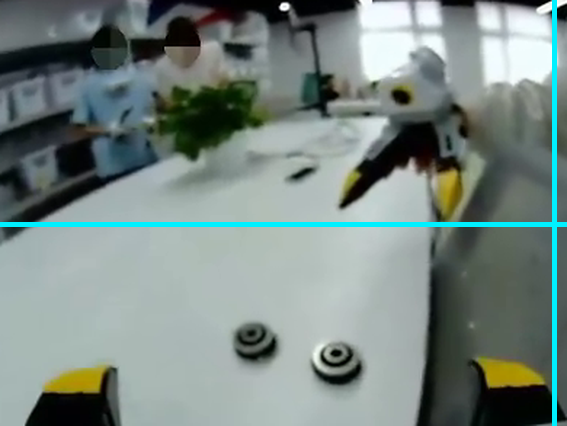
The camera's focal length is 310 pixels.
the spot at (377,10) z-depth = 4.0 m.
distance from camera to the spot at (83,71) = 1.8 m.
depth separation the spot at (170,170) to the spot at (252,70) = 3.0 m.
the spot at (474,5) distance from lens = 3.3 m.
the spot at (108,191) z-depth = 1.1 m.
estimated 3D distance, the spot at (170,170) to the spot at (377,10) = 4.6 m.
